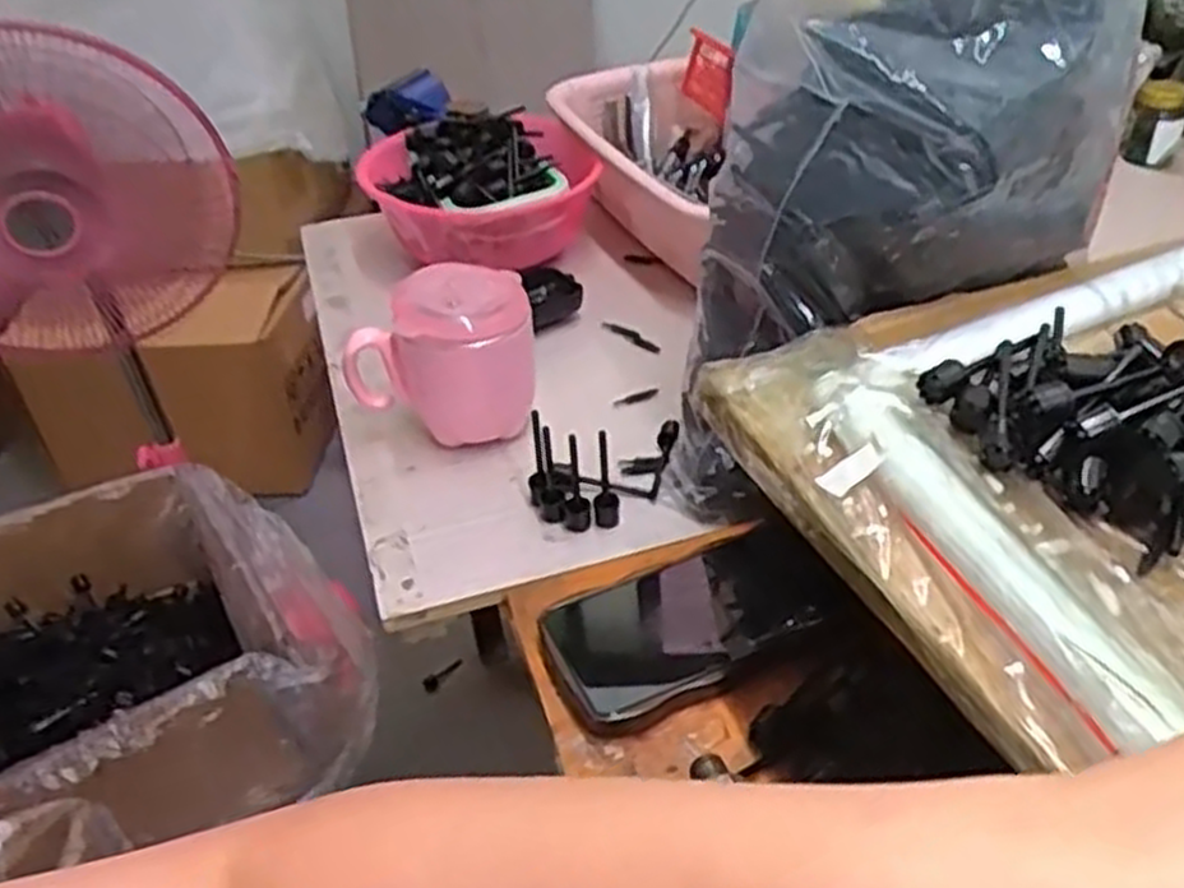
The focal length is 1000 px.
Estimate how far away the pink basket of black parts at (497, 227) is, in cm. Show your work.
Edge pixels: (365, 195), (597, 156)
True size ≈ 18.6 cm
Apparent size = √((597 - 365)² + (195 - 156)²) = 235 px
Distance = focal length × true size / apparent size = 1000 × 18.6 / 235 = 79.1 cm
